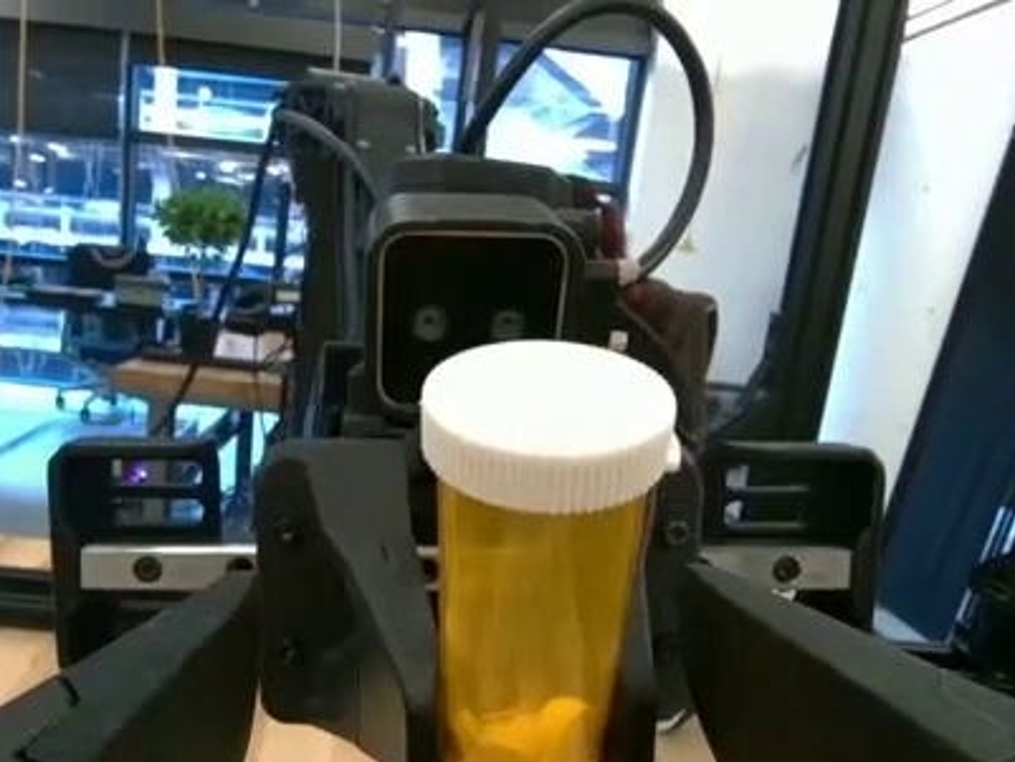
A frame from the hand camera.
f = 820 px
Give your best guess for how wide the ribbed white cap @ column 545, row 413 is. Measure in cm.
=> 2.5 centimeters
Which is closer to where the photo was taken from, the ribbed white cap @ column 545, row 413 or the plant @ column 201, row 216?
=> the ribbed white cap
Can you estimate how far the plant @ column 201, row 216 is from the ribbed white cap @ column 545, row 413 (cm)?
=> 232.7 centimeters
